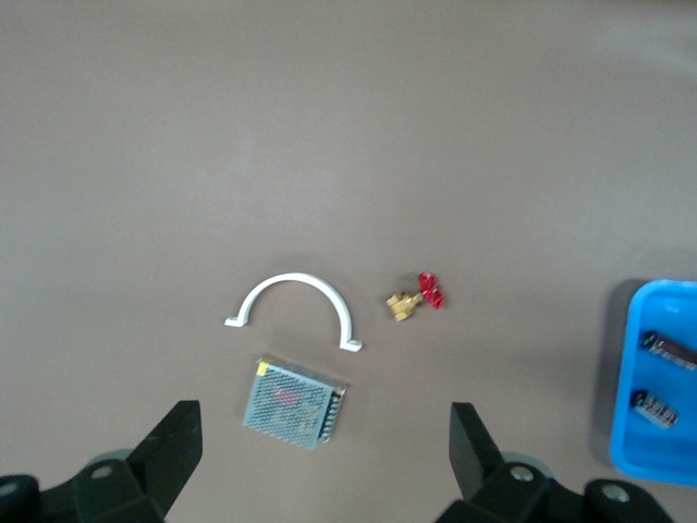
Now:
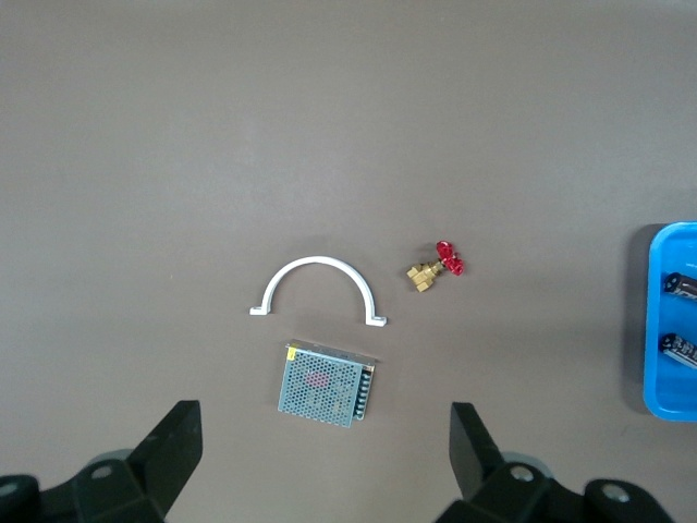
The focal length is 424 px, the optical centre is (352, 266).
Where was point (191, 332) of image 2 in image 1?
[164, 336]
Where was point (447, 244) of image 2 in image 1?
[429, 276]
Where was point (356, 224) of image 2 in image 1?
[341, 246]
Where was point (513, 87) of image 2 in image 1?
[511, 127]
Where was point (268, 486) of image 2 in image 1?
[226, 499]
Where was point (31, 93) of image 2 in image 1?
[29, 78]
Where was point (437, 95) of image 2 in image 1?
[435, 126]
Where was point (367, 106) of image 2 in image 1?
[364, 129]
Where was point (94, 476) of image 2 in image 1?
on the gripper
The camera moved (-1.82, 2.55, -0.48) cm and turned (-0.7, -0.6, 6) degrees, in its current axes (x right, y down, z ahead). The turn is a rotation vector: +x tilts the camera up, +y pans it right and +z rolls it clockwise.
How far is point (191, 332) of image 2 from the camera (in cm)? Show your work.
Match in image 1: (164, 336)
Lens distortion: small
Corrected for the turn = (164, 336) rotated by (0.7, 0.6, -6) degrees = (178, 349)
Parallax in y = 349 - 332 = 17 px
Pixels from centre = 349 - 266 = 83 px
Depth = (focal length * move down - pixels from centre * move ahead) / parallax = (424 * 2.55 - 83 * (-0.48)) / 17 = (1081.2 - (-39.84)) / 17 = 1121.04 / 17 = 65.9 cm
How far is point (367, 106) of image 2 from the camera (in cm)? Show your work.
Match in image 1: (364, 129)
Lens distortion: small
Corrected for the turn = (364, 129) rotated by (0.7, 0.6, -6) degrees = (354, 123)
Parallax in y = 123 - 106 = 17 px
Pixels from centre = 123 - 266 = -143 px
Depth = (focal length * move down - pixels from centre * move ahead) / parallax = (424 * 2.55 - (-143) * (-0.48)) / 17 = (1081.2 - 68.64) / 17 = 1012.56 / 17 = 59.6 cm
